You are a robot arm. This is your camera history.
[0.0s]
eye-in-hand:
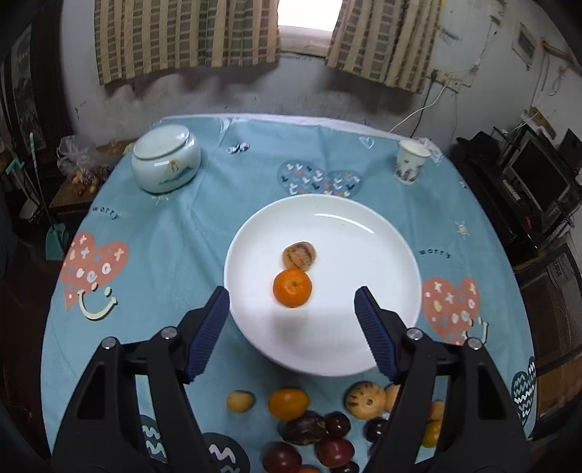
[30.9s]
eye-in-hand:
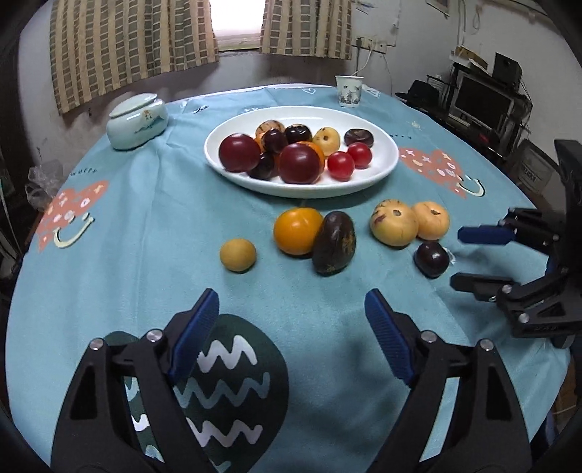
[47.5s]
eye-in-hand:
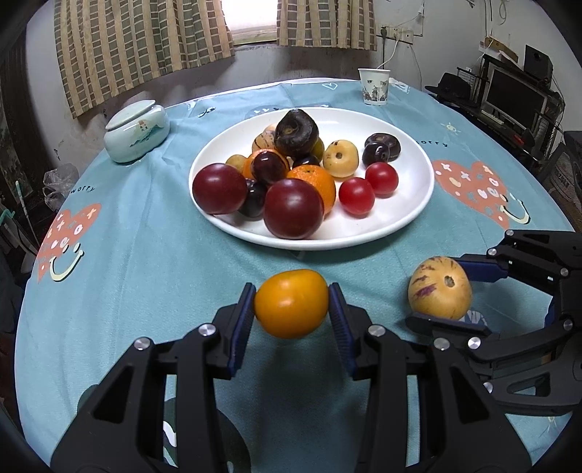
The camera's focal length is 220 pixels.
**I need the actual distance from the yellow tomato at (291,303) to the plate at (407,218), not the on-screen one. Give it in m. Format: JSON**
{"answer_m": 0.104}

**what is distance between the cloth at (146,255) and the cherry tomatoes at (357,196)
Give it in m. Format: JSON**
{"answer_m": 0.195}

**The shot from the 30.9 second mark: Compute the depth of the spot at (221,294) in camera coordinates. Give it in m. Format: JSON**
{"answer_m": 0.152}

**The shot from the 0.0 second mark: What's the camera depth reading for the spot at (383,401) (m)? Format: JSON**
{"answer_m": 0.177}

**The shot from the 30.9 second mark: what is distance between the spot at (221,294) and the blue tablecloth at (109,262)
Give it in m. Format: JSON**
{"answer_m": 0.121}

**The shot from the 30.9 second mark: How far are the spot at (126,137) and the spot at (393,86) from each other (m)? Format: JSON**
{"answer_m": 1.473}

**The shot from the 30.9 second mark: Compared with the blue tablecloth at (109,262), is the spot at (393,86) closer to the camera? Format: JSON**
{"answer": false}

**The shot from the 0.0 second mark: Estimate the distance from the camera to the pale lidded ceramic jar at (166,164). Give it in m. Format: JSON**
{"answer_m": 0.309}

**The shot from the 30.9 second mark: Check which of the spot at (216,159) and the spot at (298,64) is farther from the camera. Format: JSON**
{"answer": "spot at (298,64)"}

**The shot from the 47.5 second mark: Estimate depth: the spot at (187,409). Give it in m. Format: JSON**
{"answer_m": 0.040}

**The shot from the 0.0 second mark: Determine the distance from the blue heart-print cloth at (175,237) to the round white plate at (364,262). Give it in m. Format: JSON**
{"answer_m": 0.279}

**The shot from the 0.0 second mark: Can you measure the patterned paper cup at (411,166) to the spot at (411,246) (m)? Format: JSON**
{"answer_m": 0.182}

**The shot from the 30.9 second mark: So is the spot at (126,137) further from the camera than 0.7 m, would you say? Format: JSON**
{"answer": false}

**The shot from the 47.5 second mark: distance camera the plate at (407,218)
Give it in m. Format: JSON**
{"answer_m": 0.145}

